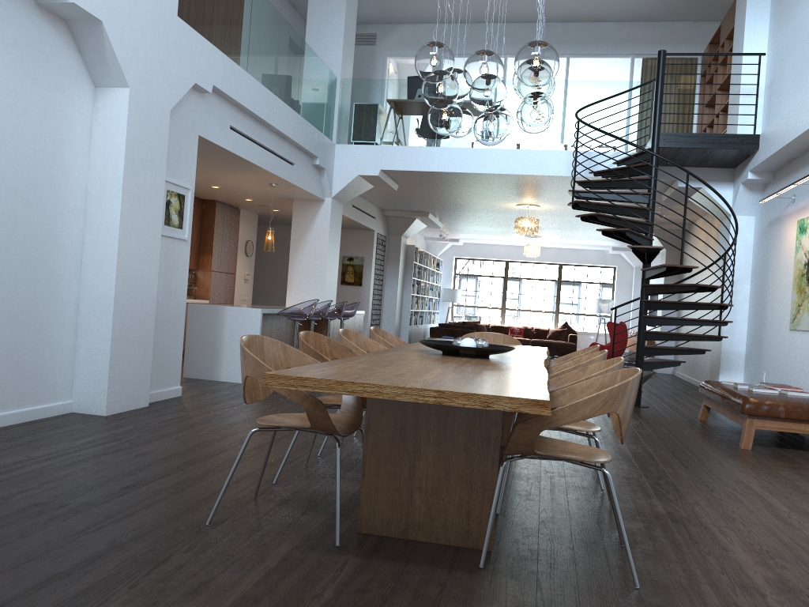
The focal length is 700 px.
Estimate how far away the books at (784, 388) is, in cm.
691.5
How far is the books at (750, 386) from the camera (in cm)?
694.3
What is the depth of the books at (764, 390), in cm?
667.2
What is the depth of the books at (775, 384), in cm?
722.5
